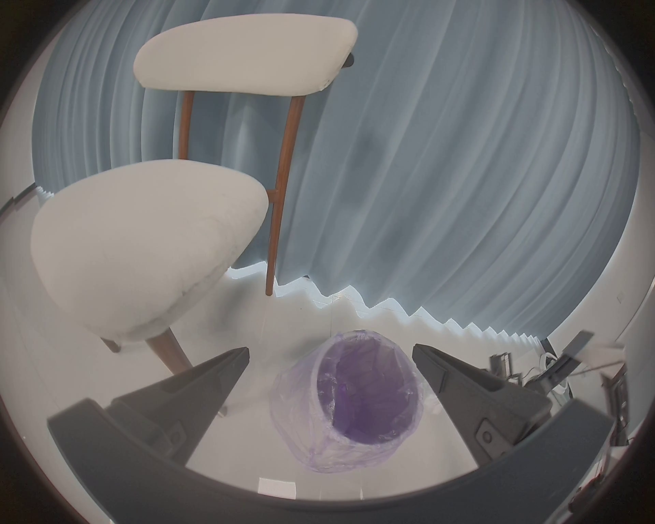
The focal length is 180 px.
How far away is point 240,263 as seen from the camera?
2.188ft

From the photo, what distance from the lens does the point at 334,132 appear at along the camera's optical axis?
15.41 inches

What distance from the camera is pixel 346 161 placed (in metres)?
0.463

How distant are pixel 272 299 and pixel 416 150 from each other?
2.251 ft

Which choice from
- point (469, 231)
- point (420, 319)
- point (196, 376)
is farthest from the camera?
point (420, 319)

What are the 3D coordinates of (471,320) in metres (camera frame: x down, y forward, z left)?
(0.314, 0.774, -0.782)

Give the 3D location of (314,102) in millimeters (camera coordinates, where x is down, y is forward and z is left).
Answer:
(-366, 319, 29)

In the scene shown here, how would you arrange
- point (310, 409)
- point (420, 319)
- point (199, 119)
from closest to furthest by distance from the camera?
point (310, 409), point (199, 119), point (420, 319)

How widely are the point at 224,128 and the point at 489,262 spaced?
1071mm

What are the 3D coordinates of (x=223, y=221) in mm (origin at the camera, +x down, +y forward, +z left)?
(-42, 162, 106)

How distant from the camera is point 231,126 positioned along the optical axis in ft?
1.230

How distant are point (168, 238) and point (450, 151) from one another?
0.647m

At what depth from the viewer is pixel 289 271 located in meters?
0.640

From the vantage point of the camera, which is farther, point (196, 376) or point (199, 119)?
point (199, 119)

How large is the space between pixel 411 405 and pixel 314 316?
1.423 ft

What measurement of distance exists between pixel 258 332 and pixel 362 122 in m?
0.685

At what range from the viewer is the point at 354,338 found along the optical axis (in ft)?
1.262

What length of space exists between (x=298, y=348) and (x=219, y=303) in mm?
315

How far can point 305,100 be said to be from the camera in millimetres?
307

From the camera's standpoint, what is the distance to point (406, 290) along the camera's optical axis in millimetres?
745

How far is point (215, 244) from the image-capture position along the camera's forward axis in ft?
0.463

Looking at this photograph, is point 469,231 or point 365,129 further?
point 469,231
